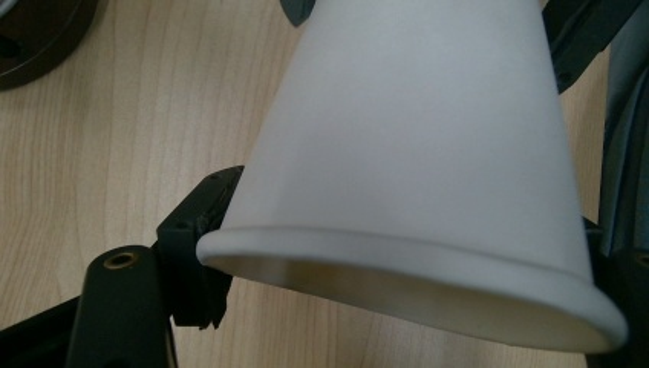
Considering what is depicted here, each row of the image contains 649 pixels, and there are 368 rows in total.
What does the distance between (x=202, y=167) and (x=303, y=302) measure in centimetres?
7.7

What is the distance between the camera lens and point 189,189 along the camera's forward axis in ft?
0.491

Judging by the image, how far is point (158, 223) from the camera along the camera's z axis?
147mm

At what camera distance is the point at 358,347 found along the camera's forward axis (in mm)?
155

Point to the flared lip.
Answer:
(414, 253)

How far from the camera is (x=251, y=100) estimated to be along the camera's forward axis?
15.6cm

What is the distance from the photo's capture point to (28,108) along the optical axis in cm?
14.3

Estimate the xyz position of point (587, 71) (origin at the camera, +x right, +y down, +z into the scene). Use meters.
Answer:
(0.142, -0.061, 0.179)

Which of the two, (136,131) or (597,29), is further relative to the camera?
(136,131)

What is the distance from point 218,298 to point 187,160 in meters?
0.087

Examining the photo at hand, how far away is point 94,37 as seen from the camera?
0.149 metres

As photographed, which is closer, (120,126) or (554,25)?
(554,25)

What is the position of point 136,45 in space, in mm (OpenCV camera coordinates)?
(-86, -63, 151)

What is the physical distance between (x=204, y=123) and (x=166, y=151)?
21mm

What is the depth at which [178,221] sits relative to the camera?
0.236 feet

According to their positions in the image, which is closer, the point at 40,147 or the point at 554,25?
the point at 554,25

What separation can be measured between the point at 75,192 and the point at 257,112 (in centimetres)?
8.6

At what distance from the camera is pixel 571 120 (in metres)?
0.176
